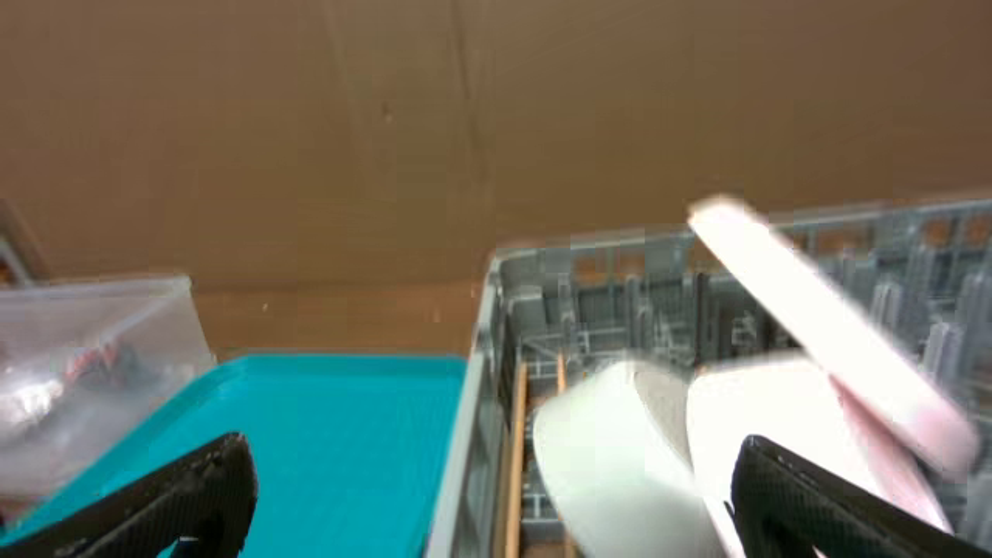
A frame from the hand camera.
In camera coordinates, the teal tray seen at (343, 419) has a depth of 0.429 meters.
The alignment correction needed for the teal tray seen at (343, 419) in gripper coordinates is 0.129 meters to the left and 0.218 meters down.
